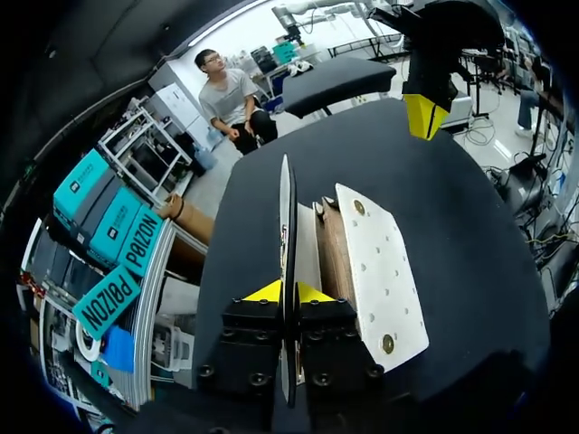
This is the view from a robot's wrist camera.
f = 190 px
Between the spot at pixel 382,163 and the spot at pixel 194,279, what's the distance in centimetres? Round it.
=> It's about 159 centimetres.
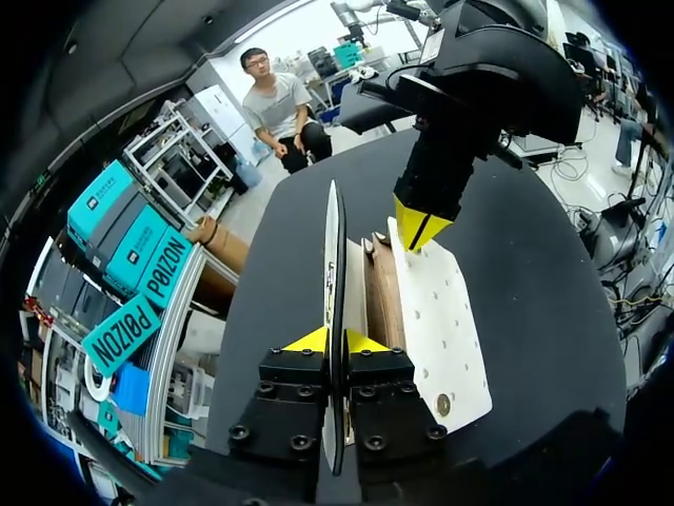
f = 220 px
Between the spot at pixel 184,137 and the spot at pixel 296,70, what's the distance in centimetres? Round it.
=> It's about 271 centimetres.
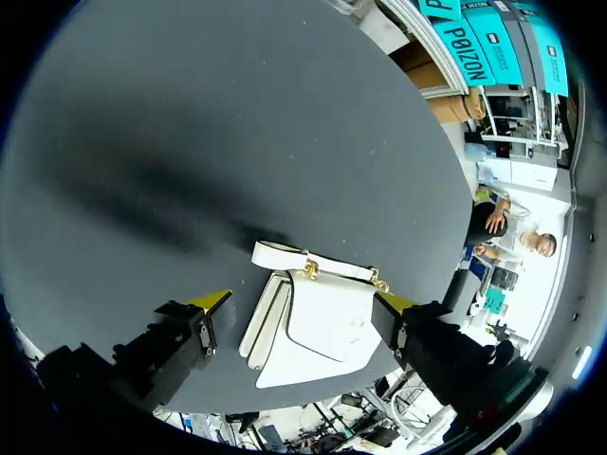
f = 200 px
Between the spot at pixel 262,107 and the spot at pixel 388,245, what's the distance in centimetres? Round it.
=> It's about 26 centimetres.
